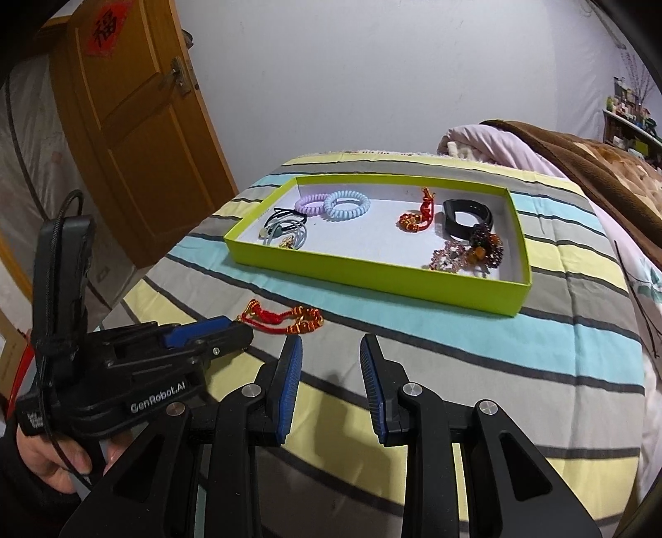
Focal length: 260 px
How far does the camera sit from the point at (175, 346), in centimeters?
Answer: approximately 15.9 cm
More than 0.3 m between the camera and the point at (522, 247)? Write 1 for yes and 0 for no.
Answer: 0
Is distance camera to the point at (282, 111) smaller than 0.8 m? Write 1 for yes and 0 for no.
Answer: 0
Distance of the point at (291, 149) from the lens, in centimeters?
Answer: approximately 121.5 cm
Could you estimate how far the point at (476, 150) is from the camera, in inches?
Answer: approximately 20.2 in
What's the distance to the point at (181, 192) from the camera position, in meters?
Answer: approximately 1.024 m
